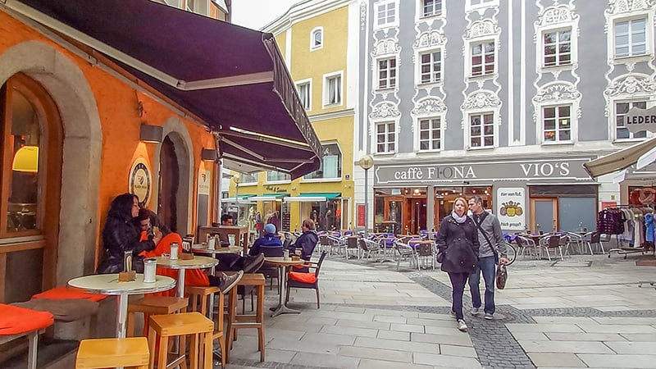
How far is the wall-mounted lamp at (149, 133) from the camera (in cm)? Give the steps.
Edges: (139, 133), (163, 133)
True span ≈ 28.6 cm
Span in pixels = 163 − 139 = 24 px
Focal length ≈ 450 px
Depth = focal length × true span / span in pixels = 450 × 28.6 / 24 = 536.2 cm
